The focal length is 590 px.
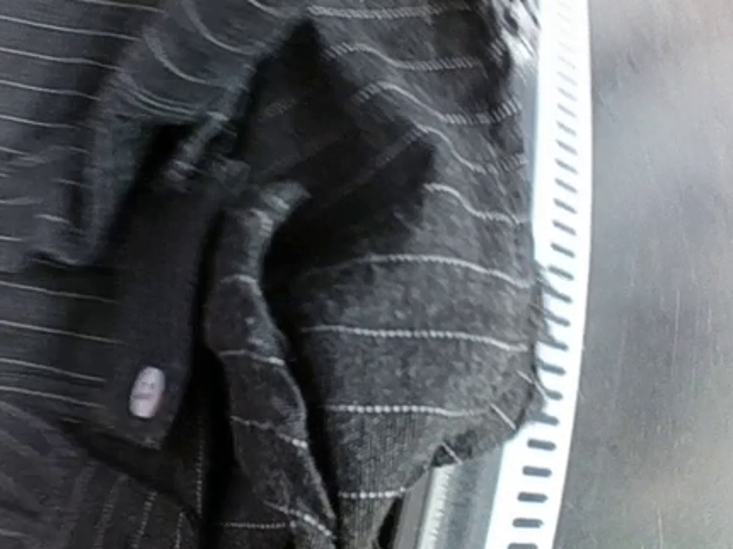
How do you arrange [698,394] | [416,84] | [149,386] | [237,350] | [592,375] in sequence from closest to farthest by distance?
[237,350] < [416,84] < [149,386] < [592,375] < [698,394]

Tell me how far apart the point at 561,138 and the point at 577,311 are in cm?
8.4

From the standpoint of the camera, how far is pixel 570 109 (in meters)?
0.281

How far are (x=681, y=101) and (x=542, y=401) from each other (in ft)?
0.803

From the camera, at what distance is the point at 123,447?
0.488 ft

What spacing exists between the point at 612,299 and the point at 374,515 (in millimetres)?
216

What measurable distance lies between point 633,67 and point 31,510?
37.5 centimetres

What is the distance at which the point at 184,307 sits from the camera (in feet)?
0.479

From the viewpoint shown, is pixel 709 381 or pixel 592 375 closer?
pixel 592 375

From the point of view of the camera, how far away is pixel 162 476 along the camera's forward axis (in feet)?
0.485

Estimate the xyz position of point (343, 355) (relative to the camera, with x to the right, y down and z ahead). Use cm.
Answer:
(-0.4, 1.4, 10.0)

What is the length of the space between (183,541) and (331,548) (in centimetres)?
8.2

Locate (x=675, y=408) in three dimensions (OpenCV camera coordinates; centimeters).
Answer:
(16.5, 7.3, 27.8)

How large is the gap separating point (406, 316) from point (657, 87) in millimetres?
316

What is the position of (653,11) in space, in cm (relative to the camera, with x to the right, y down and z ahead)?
(21.3, -18.5, 36.1)

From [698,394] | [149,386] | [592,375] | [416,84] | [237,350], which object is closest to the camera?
[237,350]

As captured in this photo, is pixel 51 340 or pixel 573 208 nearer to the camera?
pixel 51 340

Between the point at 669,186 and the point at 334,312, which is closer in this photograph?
the point at 334,312

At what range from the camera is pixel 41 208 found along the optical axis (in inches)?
6.00

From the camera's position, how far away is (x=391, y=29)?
0.396 feet

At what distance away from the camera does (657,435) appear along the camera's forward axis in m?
0.267

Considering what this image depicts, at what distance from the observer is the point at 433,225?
113 mm

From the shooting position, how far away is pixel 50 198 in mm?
154
